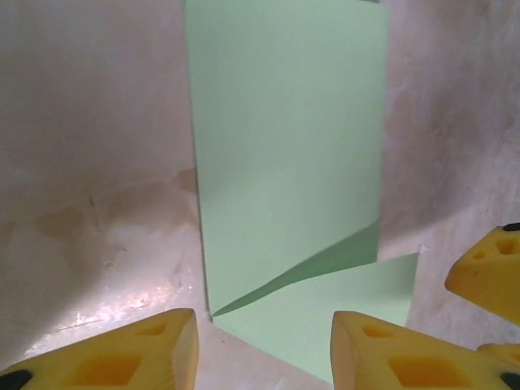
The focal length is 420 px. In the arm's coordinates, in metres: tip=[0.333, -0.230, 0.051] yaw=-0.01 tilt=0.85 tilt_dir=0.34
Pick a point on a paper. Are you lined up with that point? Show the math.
Paper: at (287, 63)
Going straight down, the gripper lands at: (172, 283)
Error right in the image ≈ 0.045 m
Error up in the image ≈ 0.063 m
Image right, in the arm's axes = (cos(yaw), sin(yaw)) = (cos(-0.01), sin(-0.01)) = (1.000, -0.010)
Image up, in the arm's axes = (-sin(yaw), cos(yaw)) = (0.010, 1.000)
Move = error right * image right + error up * image up = 0.045 * (1.000, -0.010) + 0.063 * (0.010, 1.000) = (0.046, 0.063) m
New position = tip + move = (0.333, -0.230) + (0.046, 0.063) = (0.379, -0.167) m
Length of the move = sqrt(0.046^2 + 0.063^2) = 0.078 m
Lined up (within 0.02 m)? 0.078 >= 0.02, so no
